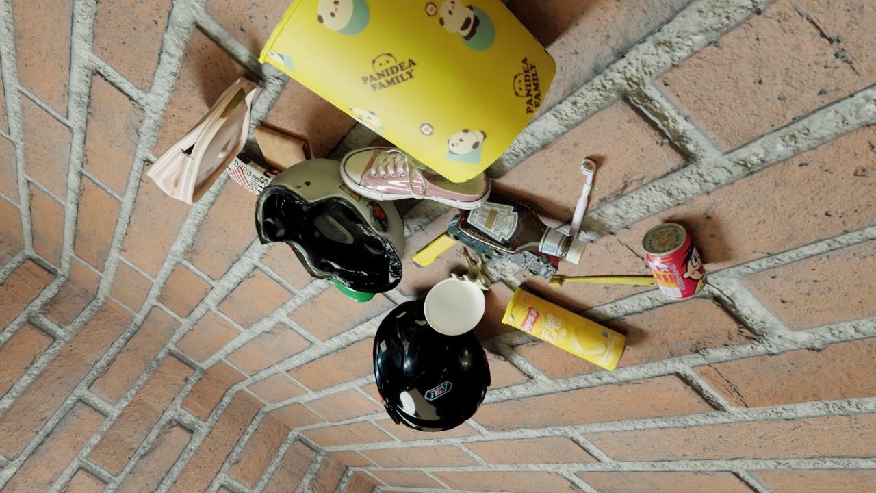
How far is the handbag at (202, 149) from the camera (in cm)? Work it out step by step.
Edge pixels: (258, 87), (159, 187)
Actual size across the view ≈ 23.4 cm
Size in pixels = √((258 - 159)² + (187 - 87)²) = 141 px
Focal length ≈ 630 px
Distance = focal length × actual size / size in pixels = 630 × 23.4 / 141 = 104.6 cm
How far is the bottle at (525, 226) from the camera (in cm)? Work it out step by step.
Edge pixels: (462, 209), (580, 258)
Actual size across the view ≈ 19.5 cm
Size in pixels = √((580 - 462)² + (258 - 209)²) = 128 px
Distance = focal length × actual size / size in pixels = 630 × 19.5 / 128 = 96.0 cm
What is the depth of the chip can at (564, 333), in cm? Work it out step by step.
Edge pixels: (508, 303), (622, 354)
Actual size across the view ≈ 22.3 cm
Size in pixels = √((622 - 508)² + (354 - 303)²) = 125 px
Distance = focal length × actual size / size in pixels = 630 × 22.3 / 125 = 112.4 cm
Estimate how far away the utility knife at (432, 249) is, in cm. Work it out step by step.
Edge pixels: (415, 264), (453, 236)
Actual size across the view ≈ 8.9 cm
Size in pixels = √((453 - 415)² + (264 - 236)²) = 47 px
Distance = focal length × actual size / size in pixels = 630 × 8.9 / 47 = 119.3 cm
